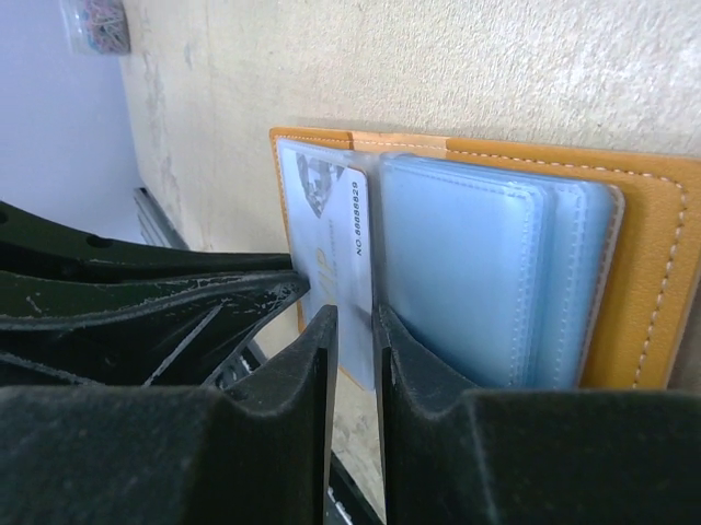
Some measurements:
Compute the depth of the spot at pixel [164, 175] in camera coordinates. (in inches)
18.1 in
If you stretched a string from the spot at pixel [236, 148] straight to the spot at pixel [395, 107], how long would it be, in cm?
15.1 cm
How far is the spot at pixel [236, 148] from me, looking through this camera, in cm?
25.1 cm
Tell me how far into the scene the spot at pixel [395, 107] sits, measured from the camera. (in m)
0.128 m
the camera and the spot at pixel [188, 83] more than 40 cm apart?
no
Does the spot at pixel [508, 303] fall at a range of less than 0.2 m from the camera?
yes
